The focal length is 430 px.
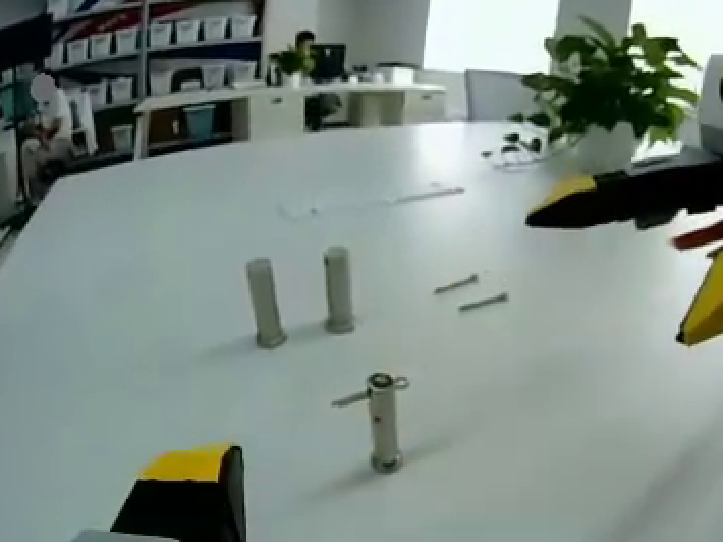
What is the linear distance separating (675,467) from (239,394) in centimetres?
28.9

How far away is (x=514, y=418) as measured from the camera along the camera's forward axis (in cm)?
25.2

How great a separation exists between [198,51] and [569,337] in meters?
5.276

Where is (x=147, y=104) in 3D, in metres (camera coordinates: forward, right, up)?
(2.579, -1.557, 1.090)

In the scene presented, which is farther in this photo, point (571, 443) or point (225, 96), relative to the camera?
point (225, 96)

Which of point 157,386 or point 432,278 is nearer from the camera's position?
point 157,386

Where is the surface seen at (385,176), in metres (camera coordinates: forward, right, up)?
(0.754, 0.040, 0.167)

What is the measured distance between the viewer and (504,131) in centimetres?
127.7

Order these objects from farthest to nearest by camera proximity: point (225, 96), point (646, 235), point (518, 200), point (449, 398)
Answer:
point (225, 96) → point (518, 200) → point (646, 235) → point (449, 398)

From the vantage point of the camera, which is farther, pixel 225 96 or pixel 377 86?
pixel 377 86

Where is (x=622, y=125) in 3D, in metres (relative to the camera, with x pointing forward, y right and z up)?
(0.766, 0.546, 0.323)

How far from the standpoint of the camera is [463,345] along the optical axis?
32.5 centimetres

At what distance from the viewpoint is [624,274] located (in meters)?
0.418

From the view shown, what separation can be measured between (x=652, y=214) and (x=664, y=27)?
8.812 feet

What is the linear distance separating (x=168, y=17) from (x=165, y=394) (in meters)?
5.328

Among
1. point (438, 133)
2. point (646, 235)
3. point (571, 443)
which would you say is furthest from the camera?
point (438, 133)

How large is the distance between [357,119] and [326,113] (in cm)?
62.6

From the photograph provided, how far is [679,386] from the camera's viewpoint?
253mm

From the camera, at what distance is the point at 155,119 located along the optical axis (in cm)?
435.0

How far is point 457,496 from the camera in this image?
0.675ft

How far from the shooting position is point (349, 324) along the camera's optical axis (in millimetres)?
345

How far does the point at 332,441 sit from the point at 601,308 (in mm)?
275

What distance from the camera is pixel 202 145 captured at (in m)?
4.655
